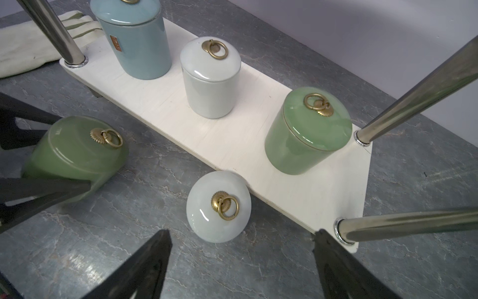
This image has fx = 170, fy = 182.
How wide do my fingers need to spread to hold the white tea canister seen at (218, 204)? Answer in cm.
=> 7.3 cm
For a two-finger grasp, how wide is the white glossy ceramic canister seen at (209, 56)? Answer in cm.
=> 7.0 cm
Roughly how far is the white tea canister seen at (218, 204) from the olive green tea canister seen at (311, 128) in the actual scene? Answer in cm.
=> 12.3 cm
